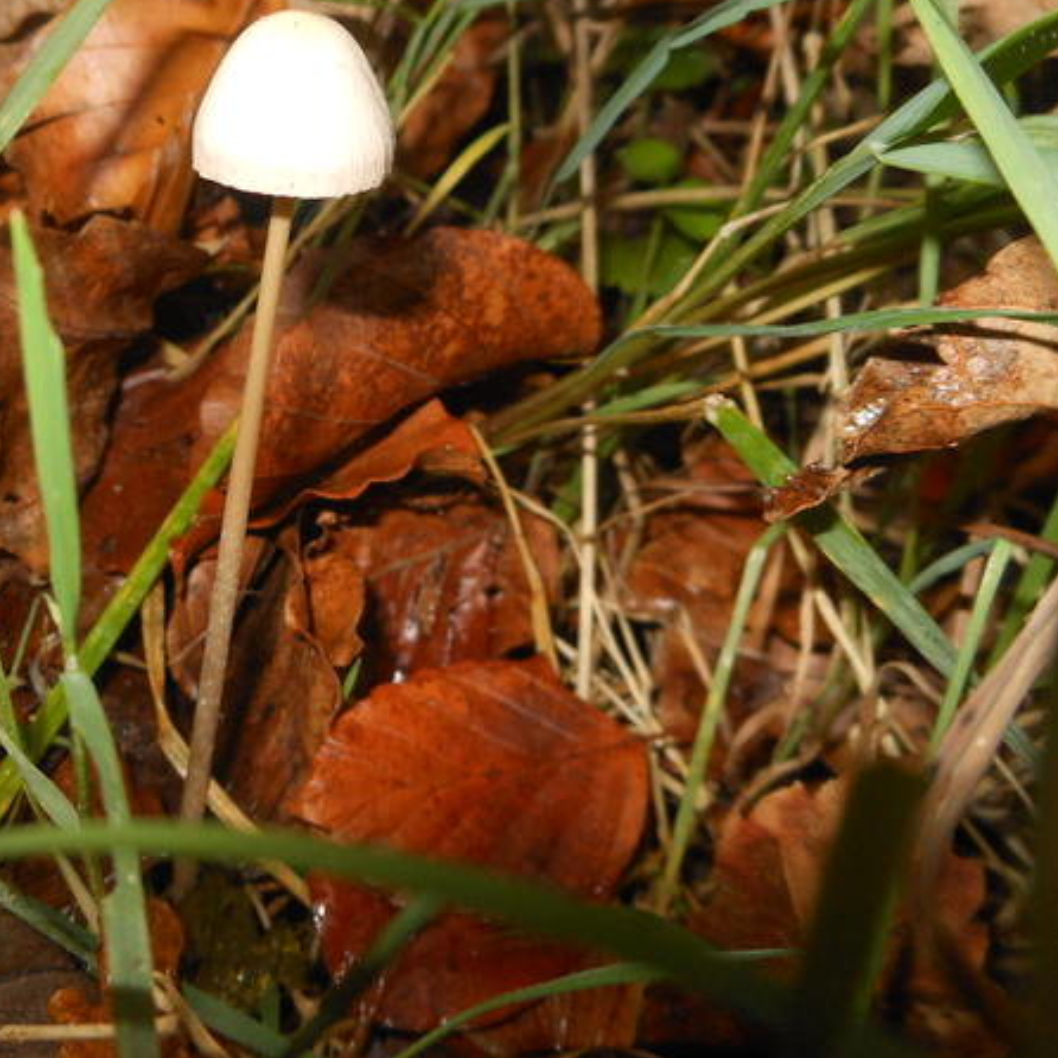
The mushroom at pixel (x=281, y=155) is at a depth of 13.4 centimeters.
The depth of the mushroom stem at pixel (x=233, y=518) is 14.7 centimeters.
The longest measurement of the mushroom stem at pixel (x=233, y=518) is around 6.4 centimeters.
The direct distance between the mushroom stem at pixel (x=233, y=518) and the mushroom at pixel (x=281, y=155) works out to 3.7 centimeters.
